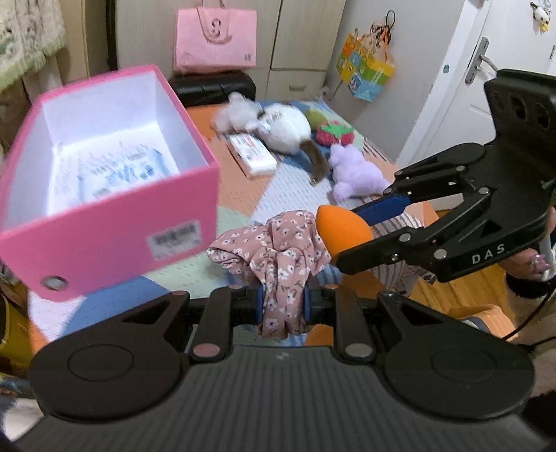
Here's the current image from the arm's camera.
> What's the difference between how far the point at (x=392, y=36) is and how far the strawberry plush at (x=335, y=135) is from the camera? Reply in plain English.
By about 389 mm.
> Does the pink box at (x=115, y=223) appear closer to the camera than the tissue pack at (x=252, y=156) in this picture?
yes
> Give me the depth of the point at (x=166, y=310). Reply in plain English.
Around 79 mm.
